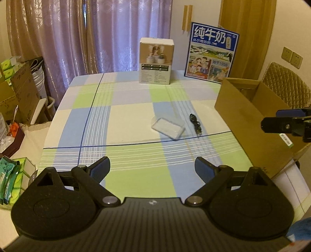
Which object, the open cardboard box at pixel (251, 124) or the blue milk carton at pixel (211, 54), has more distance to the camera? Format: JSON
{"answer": "blue milk carton"}
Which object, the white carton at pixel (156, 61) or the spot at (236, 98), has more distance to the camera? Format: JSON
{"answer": "white carton at pixel (156, 61)"}
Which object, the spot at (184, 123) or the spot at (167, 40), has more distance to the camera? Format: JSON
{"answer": "spot at (167, 40)"}
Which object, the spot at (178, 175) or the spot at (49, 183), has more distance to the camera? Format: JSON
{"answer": "spot at (178, 175)"}
